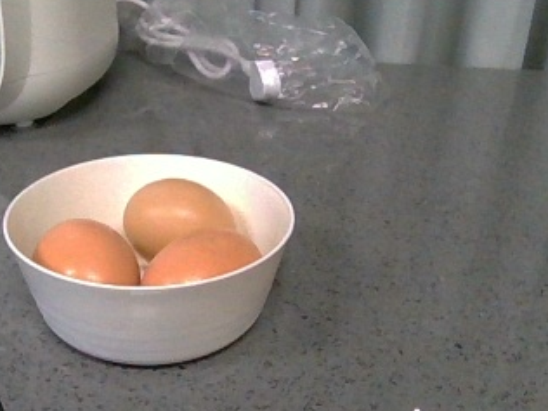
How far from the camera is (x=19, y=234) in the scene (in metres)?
0.272

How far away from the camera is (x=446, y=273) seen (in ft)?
1.139

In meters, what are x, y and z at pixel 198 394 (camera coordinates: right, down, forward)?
(-0.028, 0.071, 0.255)

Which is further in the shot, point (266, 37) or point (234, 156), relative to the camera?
point (266, 37)

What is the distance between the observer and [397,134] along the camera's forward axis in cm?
52.0

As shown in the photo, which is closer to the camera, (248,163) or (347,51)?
(248,163)

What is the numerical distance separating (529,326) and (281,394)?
122 mm

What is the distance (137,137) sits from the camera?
0.485 m

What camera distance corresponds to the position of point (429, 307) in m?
0.319

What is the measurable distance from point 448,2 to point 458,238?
1.312 feet

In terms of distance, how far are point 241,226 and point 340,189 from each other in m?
0.123

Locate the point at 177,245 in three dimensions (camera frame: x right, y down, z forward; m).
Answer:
(-0.038, 0.016, 0.271)

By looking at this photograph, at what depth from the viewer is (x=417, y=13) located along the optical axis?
2.280ft

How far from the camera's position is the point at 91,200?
1.053 feet

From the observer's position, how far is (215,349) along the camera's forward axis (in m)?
0.268

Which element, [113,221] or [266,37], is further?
[266,37]

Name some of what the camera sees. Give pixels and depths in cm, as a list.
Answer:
- round white bowl [155,321]: 24.3 cm
